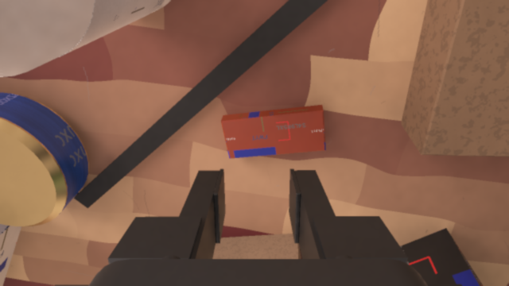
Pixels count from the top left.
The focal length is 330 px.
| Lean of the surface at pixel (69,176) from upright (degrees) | 0 |
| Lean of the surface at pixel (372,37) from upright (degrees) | 90 |
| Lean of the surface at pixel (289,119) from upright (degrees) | 88 |
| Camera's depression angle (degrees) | 59 |
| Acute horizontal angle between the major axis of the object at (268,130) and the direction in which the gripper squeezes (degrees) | 8 |
